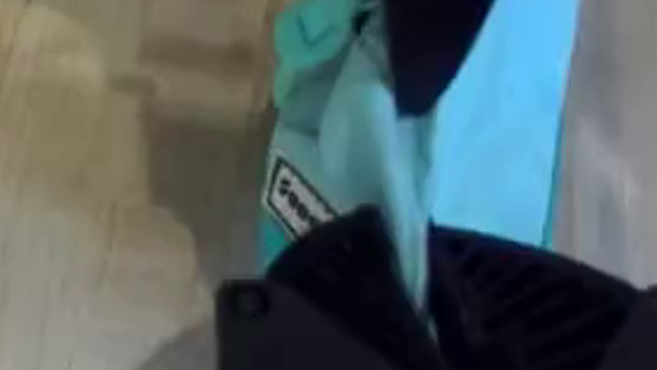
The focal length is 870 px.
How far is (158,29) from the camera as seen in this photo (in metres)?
0.336

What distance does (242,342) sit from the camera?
0.147 m

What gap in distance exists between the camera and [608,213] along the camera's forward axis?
1.224 feet

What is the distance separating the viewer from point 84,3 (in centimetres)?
33.0

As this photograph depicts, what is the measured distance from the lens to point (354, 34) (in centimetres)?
20.5

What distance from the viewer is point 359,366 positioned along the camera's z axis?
0.145 metres

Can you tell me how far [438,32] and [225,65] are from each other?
0.533 feet

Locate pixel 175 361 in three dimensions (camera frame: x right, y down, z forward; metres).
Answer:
(-0.051, 0.059, 0.284)

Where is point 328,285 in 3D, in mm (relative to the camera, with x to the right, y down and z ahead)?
(0, 20, 171)

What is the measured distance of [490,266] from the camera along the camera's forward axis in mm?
180

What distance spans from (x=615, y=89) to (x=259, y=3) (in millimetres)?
163

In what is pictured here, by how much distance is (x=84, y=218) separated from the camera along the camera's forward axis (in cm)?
29.3

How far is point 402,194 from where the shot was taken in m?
0.196

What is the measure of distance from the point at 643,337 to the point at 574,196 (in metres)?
0.217

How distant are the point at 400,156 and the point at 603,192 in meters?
0.204

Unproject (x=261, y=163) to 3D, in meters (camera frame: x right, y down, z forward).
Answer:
(-0.026, -0.008, 0.328)
